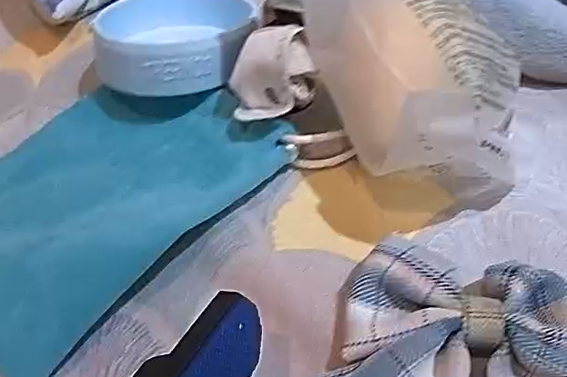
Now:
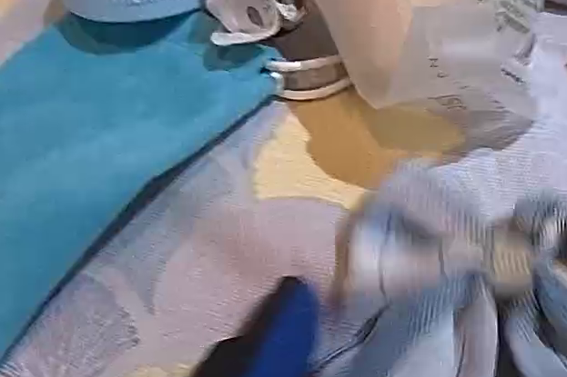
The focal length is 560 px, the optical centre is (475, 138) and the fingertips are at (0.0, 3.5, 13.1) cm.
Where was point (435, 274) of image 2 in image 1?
[418, 318]
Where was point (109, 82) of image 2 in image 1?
[144, 147]
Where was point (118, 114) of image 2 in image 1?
[153, 176]
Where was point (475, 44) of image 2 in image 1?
[457, 122]
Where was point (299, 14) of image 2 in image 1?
[311, 94]
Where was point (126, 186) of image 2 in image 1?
[161, 237]
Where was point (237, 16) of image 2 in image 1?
[256, 96]
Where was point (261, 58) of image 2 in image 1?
[278, 132]
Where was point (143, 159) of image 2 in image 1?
[176, 215]
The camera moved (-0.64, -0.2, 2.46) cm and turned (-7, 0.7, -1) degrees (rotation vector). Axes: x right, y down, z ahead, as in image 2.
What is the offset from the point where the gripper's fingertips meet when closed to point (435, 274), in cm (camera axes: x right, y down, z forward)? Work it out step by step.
Match in image 1: (418, 318)
Lens distortion: too large to triangulate
Estimated depth ≈ 11.5 cm
Right of the camera = (x - centre x) · depth / focal length = (435 - 475) · 11.5 / 560 = -0.8 cm
Down from the camera = (y - centre y) · depth / focal length = (274 - 138) · 11.5 / 560 = 2.8 cm
Offset = (right, down, depth) - fingertips = (-0.8, 2.8, 11.5) - (0.0, 3.5, 13.1) = (-0.8, -0.7, -1.6) cm
Between the fingers? maybe
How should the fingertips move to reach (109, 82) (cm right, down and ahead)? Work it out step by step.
Match in image 1: (144, 147)
Lens distortion: too large to triangulate
Estimated depth ≈ 14.3 cm
Right of the camera ≈ -11.1 cm
Down from the camera ≈ -1.7 cm
Offset = (right, down, depth) - fingertips = (-11.1, -1.7, 14.3) - (0.0, 3.5, 13.1) = (-11.1, -5.2, 1.2) cm
Between the fingers? no
